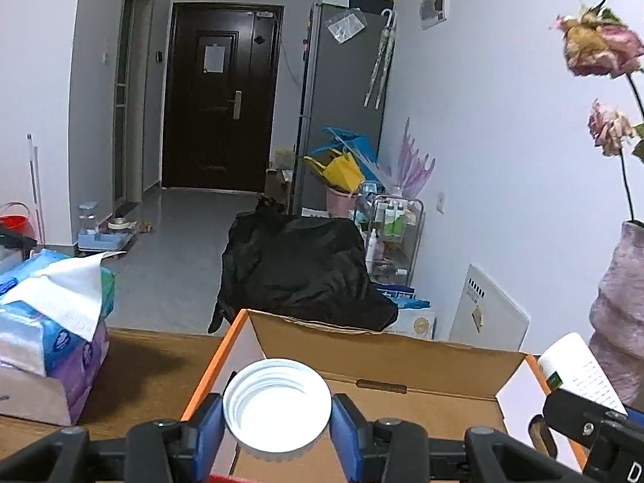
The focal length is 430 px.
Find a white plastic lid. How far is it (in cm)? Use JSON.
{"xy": [277, 408], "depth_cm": 15.0}
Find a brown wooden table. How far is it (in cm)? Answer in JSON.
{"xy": [145, 364], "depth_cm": 45.9}
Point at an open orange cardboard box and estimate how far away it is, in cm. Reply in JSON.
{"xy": [395, 364], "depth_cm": 45.3}
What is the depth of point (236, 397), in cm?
14.8
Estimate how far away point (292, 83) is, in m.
4.093
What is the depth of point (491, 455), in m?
0.081
